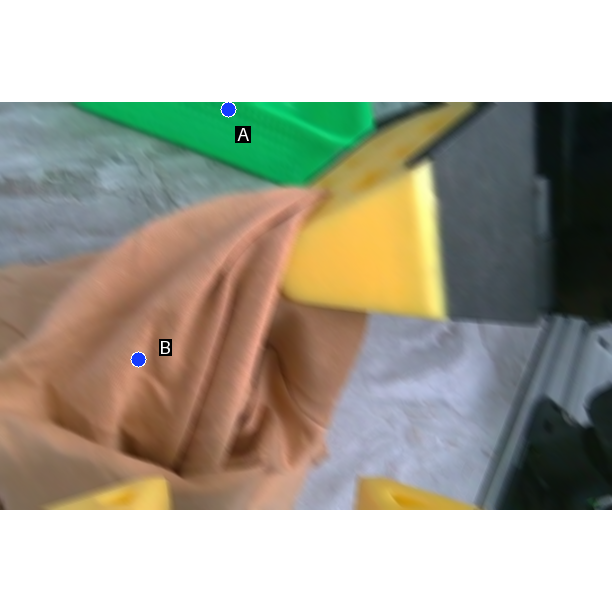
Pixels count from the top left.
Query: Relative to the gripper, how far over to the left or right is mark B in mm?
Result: left by 30 mm
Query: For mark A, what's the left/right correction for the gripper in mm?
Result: left by 35 mm
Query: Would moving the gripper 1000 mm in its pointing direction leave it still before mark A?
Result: no
